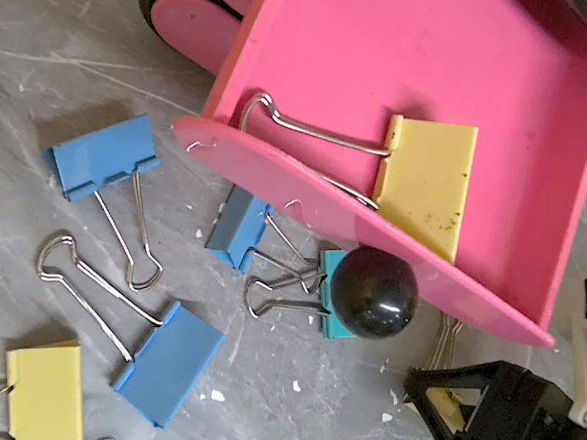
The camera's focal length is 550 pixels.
Query: In this image, is the black knob narrower than 60 mm?
Result: Yes
Query: Work out how far the black knob is from the camera's viewpoint.
Result: 187 mm
